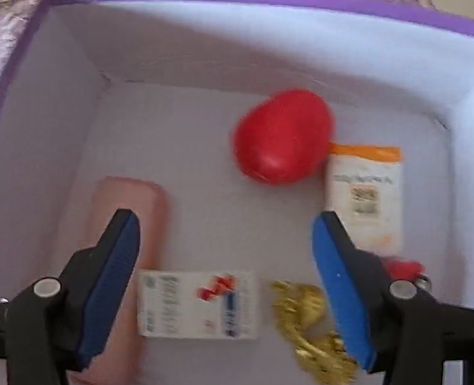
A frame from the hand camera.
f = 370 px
the purple box seen at (280, 0) depth (from camera) (meters): 0.171
line length the white carton seen at (198, 306) to the red heart seen at (280, 145) (meters): 0.104
the gold trinket seen at (305, 322) depth (meters): 0.215
